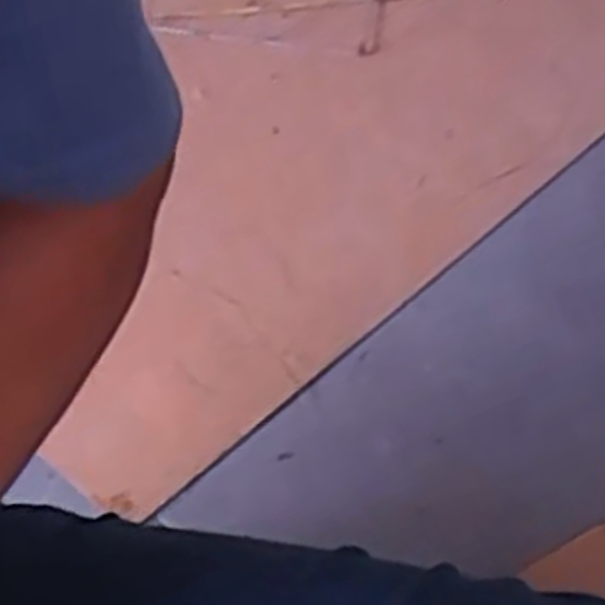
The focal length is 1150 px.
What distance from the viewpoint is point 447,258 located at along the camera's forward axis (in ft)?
4.254

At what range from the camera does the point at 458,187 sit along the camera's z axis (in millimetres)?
1356

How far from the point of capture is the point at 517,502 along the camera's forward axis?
1.049 m

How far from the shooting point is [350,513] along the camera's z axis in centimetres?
101.6

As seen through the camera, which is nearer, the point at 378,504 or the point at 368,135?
the point at 378,504

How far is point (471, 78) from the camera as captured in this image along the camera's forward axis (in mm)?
1482

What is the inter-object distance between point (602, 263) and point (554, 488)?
1.081 feet

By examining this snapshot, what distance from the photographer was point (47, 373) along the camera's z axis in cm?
38.2

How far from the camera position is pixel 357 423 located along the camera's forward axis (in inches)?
43.27

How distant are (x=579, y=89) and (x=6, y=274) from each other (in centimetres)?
121.8

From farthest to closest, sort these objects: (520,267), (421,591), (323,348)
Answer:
(520,267) → (323,348) → (421,591)

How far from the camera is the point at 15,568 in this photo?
0.514 metres

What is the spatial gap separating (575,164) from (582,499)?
20.25 inches

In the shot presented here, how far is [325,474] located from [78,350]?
2.186ft

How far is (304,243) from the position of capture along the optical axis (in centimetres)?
126.9

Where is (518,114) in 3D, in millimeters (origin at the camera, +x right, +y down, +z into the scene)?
(262, -228, 1432)

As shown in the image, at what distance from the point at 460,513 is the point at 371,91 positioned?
638 millimetres

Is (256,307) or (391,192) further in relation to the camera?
(391,192)

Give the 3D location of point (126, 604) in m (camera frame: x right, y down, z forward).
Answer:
(-0.077, 0.132, 0.495)

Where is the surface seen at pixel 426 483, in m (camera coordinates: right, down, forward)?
(0.112, 0.165, 1.053)

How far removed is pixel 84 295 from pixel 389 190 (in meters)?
0.968

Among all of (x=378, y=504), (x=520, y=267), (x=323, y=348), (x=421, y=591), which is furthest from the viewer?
(x=520, y=267)
